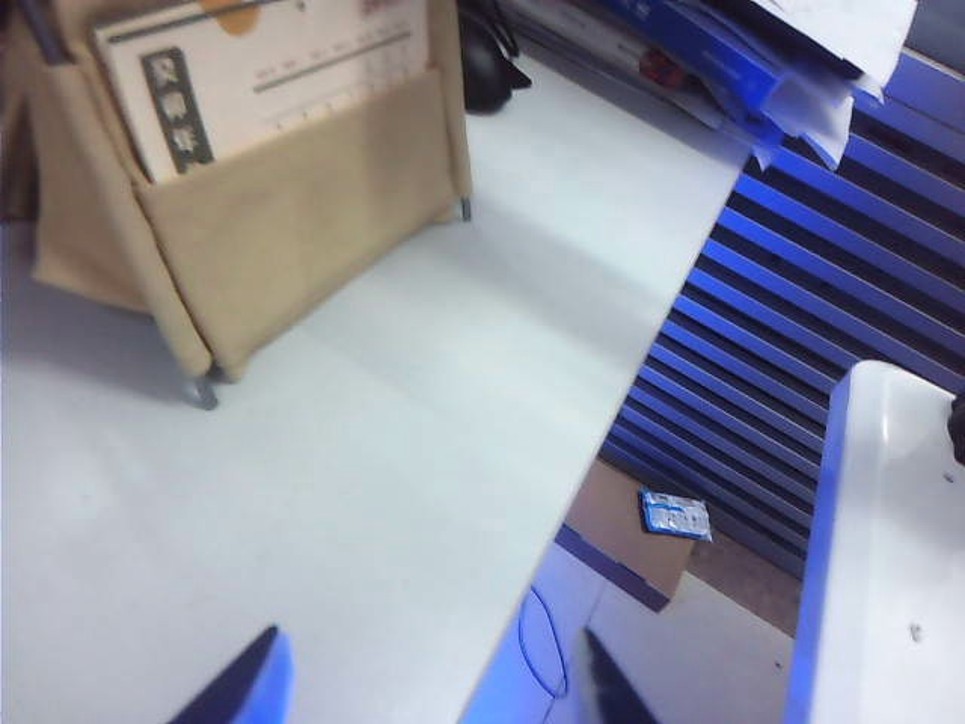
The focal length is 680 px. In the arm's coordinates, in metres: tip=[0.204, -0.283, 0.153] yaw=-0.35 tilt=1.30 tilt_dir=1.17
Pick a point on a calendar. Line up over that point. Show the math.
Calendar: at (272, 83)
Going straight down, the gripper lands: below the picture
Error right in the picture ≈ -0.075 m
Error up in the picture ≈ 0.219 m
Picture right, in the arm's axes = (cos(yaw), sin(yaw)) = (cos(-0.35), sin(-0.35)) = (0.939, -0.343)
Picture up, in the arm's axes = (-sin(yaw), cos(yaw)) = (0.343, 0.939)
Move = error right * picture right + error up * picture up = -0.075 * (0.939, -0.343) + 0.219 * (0.343, 0.939) = (0.005, 0.231) m
New position = tip + move = (0.204, -0.283) + (0.005, 0.231) = (0.209, -0.052) m
Distance to move = sqrt(0.005^2 + 0.231^2) = 0.231 m
Already lined up (within 0.02 m)? 0.231 >= 0.02, so no
